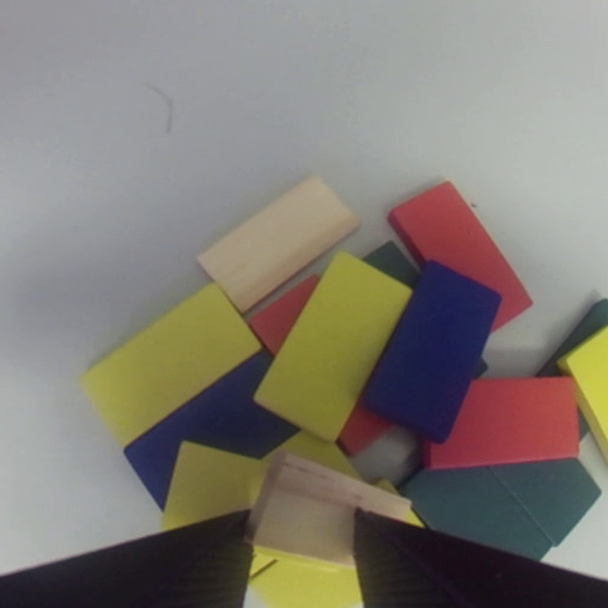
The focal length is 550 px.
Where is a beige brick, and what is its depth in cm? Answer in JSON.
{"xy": [316, 508], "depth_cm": 12.7}
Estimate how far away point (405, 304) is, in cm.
13.0
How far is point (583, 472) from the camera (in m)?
0.134
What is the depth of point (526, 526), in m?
0.131
